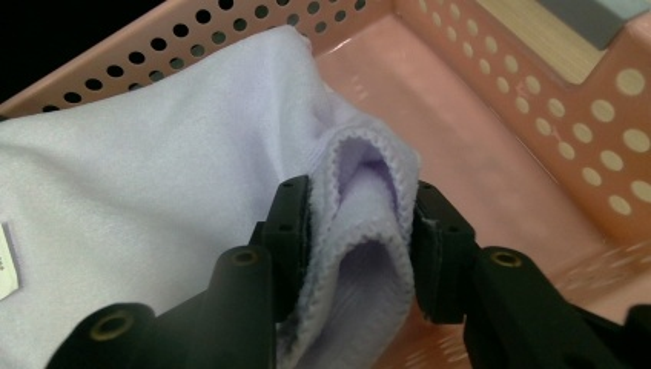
Q1. Tell me which of pixel (343,176) and pixel (450,83) is more distant from the lens.
A1. That would be pixel (450,83).

Q2. Camera distance of pixel (441,300)? A rough figure will do.
A2. Around 8 centimetres.

Q3. Of pixel (409,40) and pixel (303,317), which sits deeper in the scene?
A3. Pixel (409,40) is the farther one.

Q4. Can you measure pixel (441,300) to pixel (303,317)? A rough figure will do.
A4. Estimated: 3 centimetres.

Q5. Checking: how far is pixel (524,271) from my camera right now? A rough figure will do.
A5. Roughly 6 centimetres from the viewpoint.

Q6. Does pixel (95,69) lie beyond 10 centimetres of the camera?
A6. yep

